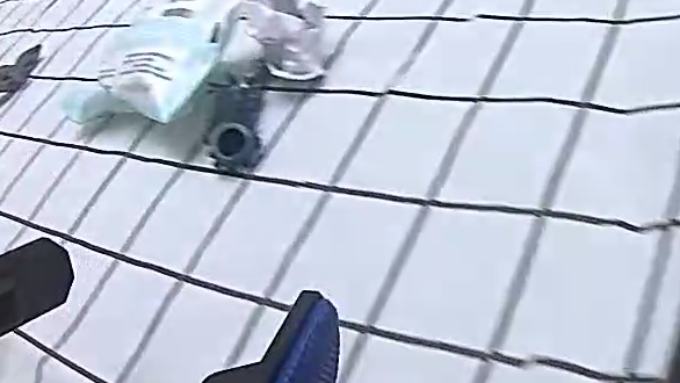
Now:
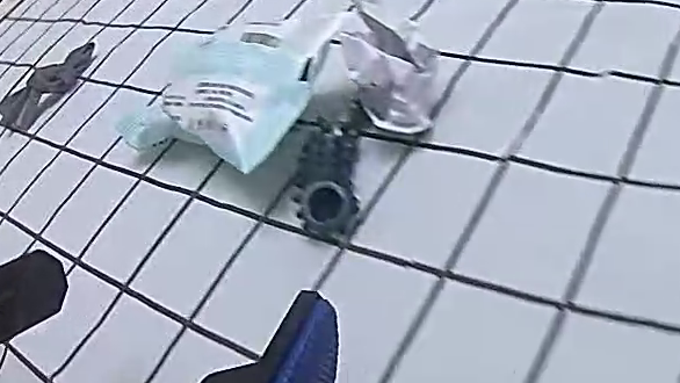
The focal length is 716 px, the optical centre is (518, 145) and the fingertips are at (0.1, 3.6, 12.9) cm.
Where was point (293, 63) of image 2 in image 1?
[204, 28]
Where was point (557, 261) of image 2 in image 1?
[423, 167]
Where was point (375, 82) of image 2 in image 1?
[271, 37]
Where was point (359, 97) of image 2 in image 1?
[262, 56]
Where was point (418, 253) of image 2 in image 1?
[309, 175]
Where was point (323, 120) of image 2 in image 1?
[232, 77]
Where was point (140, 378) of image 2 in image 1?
[82, 305]
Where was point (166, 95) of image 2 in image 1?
[102, 75]
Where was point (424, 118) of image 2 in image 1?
[316, 67]
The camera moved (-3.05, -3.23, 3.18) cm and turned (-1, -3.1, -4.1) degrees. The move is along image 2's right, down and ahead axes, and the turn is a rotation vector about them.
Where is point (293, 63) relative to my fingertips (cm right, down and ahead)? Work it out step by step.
Same point in image 1: (204, 28)
Lens distortion: too large to triangulate
Estimated depth ≈ 25.2 cm
Right of the camera ≈ -8.3 cm
Down from the camera ≈ -3.0 cm
Offset = (right, down, depth) - fingertips = (-8.3, -3.0, 25.2) - (0.1, 3.6, 12.9) = (-8.4, -6.6, 12.3) cm
Would the fingertips close on that exact spot? no
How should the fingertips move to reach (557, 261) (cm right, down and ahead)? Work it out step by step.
Same point in image 1: (423, 167)
Lens distortion: small
Without the rotation = (423, 167) rotated by (1, 3.1, 4.1) degrees = (461, 149)
Shift in y = 149 - 261 = -112 px
Pixels from centre = 149 - 145 = 4 px
Depth = (focal length · move down - pixels from centre · move ahead) / shift = (716 · (-3.23) - 4 · 3.18) / (-112) = (-2312.68 - 12.72) / (-112) = -2325.4 / (-112) = 20.8 cm
Right of the camera = (x - centre x) · depth / focal length = (557 - 518) · 20.8 / 716 = 1.1 cm
Down from the camera = (y - centre y) · depth / focal length = (261 - 145) · 20.8 / 716 = 3.4 cm
Offset = (right, down, depth) - fingertips = (1.1, 3.4, 20.8) - (0.1, 3.6, 12.9) = (1.0, -0.2, 7.9) cm
Would the fingertips close on that exact spot? no
